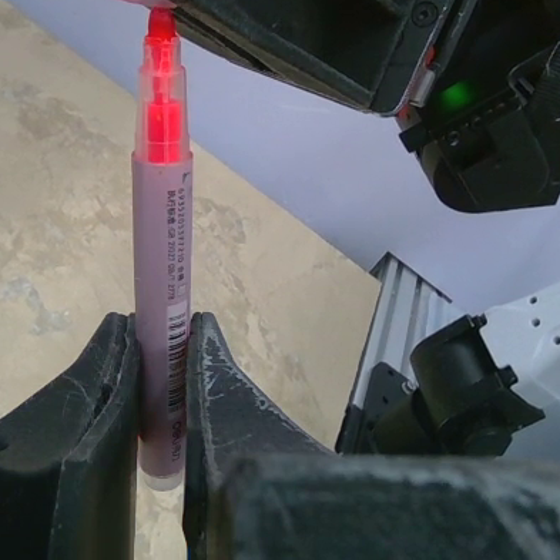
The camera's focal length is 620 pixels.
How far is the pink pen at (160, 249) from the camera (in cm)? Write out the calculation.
True size ≈ 1.0 cm
Edges: (134, 249), (190, 249)
Size in pixels = 190 - 134 = 56 px
Depth = focal length · true size / size in pixels = 620 · 1.0 / 56 = 11.1 cm
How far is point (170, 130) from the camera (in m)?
0.10
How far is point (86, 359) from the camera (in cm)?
10.8
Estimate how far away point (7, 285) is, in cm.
46.7
